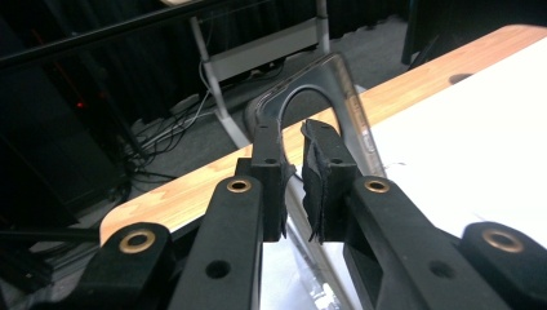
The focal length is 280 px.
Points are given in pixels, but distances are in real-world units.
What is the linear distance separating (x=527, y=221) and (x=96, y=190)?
1451 millimetres

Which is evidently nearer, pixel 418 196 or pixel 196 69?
pixel 418 196

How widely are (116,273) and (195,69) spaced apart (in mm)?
1931

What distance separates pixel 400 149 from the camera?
0.313m

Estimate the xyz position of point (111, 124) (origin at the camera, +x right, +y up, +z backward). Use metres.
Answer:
(-0.729, 0.136, -1.262)

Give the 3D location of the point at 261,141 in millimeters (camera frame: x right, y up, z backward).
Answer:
(-4, 5, -97)

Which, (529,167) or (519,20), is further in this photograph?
(519,20)

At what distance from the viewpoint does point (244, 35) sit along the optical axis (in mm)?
1829

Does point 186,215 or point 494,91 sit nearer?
point 186,215

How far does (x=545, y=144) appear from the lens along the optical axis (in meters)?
0.281

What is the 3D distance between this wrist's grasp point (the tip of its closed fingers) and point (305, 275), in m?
0.141

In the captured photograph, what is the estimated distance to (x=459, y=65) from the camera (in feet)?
1.522

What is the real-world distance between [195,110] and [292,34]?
800 mm

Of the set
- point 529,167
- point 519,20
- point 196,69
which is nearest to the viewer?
point 529,167

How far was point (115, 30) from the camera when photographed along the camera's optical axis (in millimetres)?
777

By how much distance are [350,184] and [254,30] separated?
6.413ft

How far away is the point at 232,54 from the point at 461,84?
135.3cm

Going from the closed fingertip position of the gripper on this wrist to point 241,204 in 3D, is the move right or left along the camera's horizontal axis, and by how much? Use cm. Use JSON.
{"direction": "left", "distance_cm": 1.8}

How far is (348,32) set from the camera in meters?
2.351

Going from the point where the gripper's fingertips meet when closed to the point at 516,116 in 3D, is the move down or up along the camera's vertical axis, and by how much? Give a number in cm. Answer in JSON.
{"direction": "up", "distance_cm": 5.0}

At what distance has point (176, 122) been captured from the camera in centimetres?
183.1

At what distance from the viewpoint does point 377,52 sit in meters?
2.014

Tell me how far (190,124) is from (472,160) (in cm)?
166.4

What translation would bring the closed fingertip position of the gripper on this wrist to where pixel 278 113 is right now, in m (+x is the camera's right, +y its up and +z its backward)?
(-0.008, 0.024, -0.007)

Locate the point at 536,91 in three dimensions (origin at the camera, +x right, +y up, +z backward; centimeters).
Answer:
(33.1, 8.0, -34.8)

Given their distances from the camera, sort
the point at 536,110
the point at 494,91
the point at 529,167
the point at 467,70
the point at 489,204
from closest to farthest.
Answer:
the point at 489,204 → the point at 529,167 → the point at 536,110 → the point at 494,91 → the point at 467,70

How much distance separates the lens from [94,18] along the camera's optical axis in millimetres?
1457
